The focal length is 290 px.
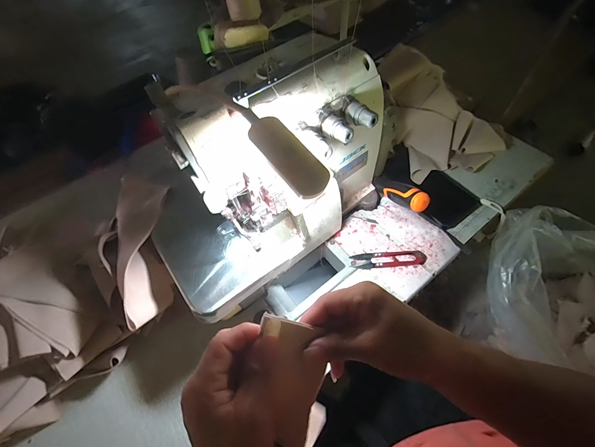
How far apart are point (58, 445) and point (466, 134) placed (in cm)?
71.6

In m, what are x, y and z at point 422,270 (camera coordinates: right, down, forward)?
(0.178, 0.067, 0.411)

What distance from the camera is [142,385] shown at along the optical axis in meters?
0.356

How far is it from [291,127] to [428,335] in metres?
0.219

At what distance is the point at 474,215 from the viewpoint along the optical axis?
1.473 ft

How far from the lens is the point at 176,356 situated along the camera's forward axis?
375mm

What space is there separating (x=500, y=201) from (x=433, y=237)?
139 millimetres

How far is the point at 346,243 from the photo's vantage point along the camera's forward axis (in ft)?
1.434

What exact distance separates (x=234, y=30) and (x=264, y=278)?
276 mm

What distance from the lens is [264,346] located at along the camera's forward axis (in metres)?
0.198

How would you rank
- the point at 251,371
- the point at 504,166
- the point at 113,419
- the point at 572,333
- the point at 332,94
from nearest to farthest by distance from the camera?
the point at 251,371
the point at 332,94
the point at 113,419
the point at 572,333
the point at 504,166

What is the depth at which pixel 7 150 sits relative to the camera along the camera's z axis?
1325mm

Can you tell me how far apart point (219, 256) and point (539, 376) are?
0.308m

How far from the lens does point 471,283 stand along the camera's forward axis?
1.724 ft

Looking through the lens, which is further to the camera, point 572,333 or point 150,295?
point 572,333

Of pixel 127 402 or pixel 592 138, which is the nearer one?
pixel 127 402

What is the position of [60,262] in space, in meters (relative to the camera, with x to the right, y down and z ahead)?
(-0.297, 0.049, 0.362)

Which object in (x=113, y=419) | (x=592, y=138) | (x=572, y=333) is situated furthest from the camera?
(x=592, y=138)

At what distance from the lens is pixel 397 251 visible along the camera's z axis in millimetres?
425

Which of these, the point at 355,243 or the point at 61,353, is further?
the point at 355,243

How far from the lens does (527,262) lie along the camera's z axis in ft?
1.153

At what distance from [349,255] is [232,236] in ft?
0.593

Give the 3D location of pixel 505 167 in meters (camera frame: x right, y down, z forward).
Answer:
(0.350, -0.093, 0.484)
